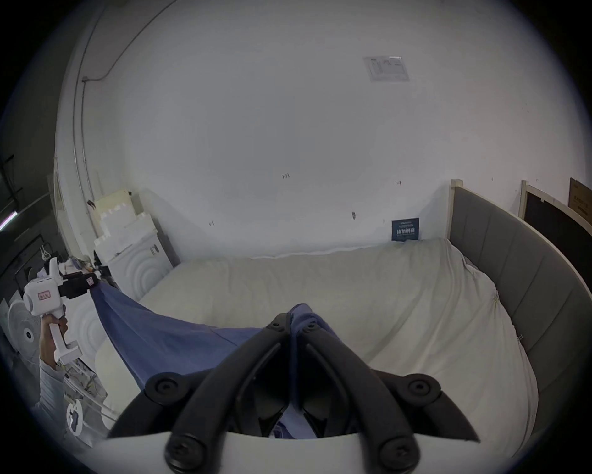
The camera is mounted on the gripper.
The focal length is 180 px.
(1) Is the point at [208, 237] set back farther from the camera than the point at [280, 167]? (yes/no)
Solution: Yes
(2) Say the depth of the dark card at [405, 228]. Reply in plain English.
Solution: Looking through the camera, the dark card at [405, 228] is about 95.0 cm away.
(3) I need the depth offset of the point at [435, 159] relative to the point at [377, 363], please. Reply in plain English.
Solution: The difference in camera distance, the point at [435, 159] minus the point at [377, 363], is 34.5 cm.
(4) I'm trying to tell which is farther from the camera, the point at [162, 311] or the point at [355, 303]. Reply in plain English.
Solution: In terms of distance to the camera, between the point at [162, 311] and the point at [355, 303] the larger belongs to the point at [162, 311].
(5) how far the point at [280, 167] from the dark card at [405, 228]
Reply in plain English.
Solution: From the point at [280, 167] to the dark card at [405, 228] it is 82.0 cm.
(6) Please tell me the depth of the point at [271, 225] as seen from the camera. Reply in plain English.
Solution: The distance between the lens and the point at [271, 225] is 112.7 cm.
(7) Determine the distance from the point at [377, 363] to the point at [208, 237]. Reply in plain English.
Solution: The distance separating the point at [377, 363] and the point at [208, 237] is roughly 134.4 cm.
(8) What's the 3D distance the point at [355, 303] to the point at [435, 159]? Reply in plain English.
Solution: The real-world distance between the point at [355, 303] and the point at [435, 159] is approximately 87.8 cm.
